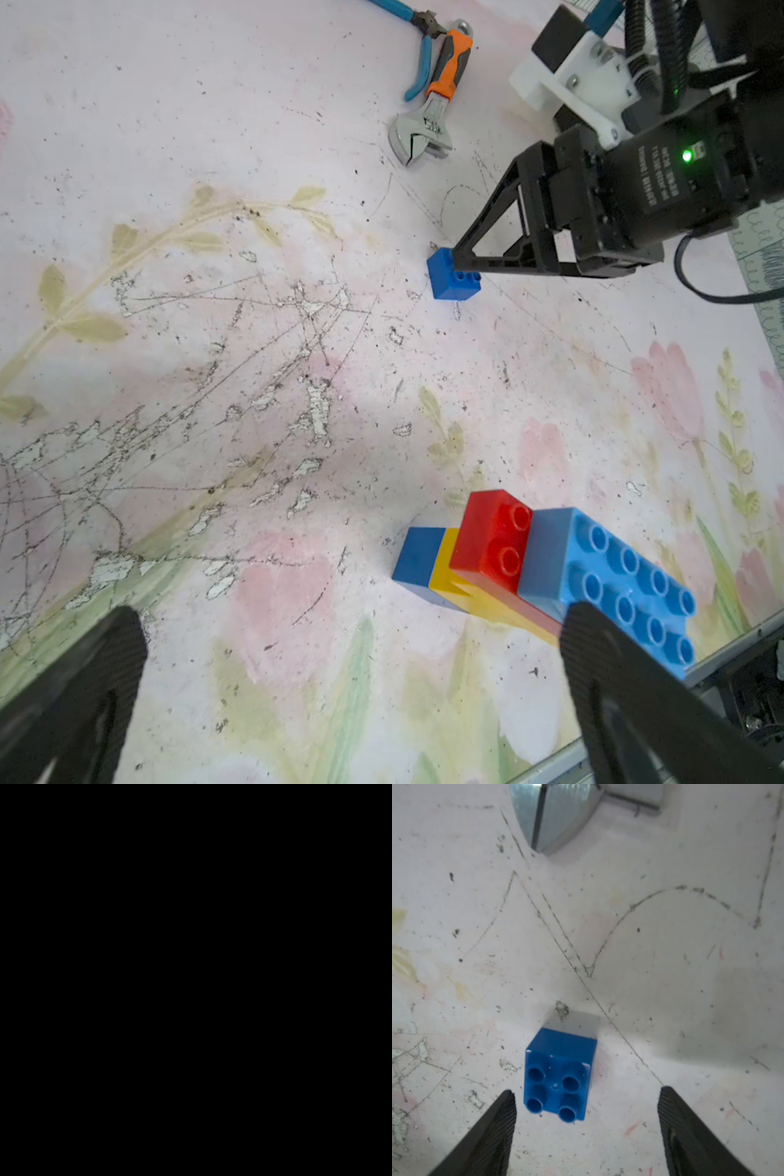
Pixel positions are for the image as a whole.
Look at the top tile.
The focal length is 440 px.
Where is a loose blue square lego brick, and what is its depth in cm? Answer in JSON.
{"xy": [451, 277], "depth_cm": 32.5}
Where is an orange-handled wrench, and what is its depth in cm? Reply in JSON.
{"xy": [440, 81], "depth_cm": 39.1}
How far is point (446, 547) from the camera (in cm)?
23.6
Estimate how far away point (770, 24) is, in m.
0.174
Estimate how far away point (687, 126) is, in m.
0.214
